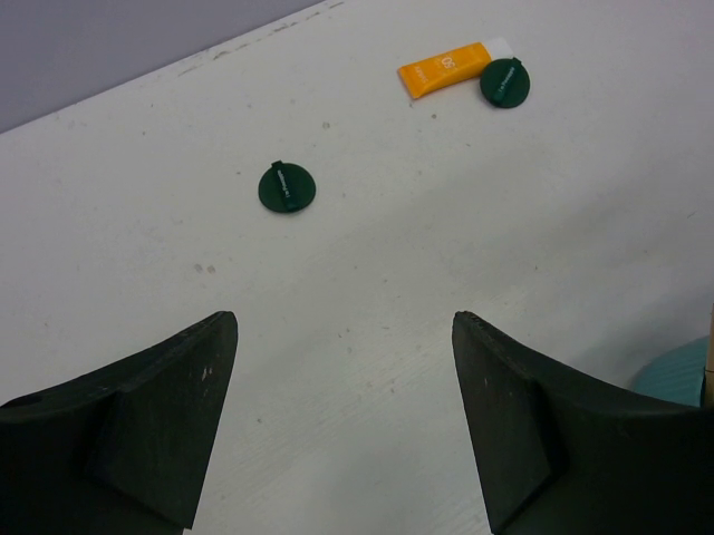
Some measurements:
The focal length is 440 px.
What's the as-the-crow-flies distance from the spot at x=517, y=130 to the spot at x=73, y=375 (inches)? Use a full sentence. The spot at x=517, y=130 and the spot at x=73, y=375 are 17.6 in apart.
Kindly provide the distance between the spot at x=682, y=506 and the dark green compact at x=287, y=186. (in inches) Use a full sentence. The actual distance between the spot at x=682, y=506 and the dark green compact at x=287, y=186 is close to 14.6 in.
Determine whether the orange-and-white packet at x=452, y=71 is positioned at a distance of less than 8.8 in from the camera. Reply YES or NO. NO
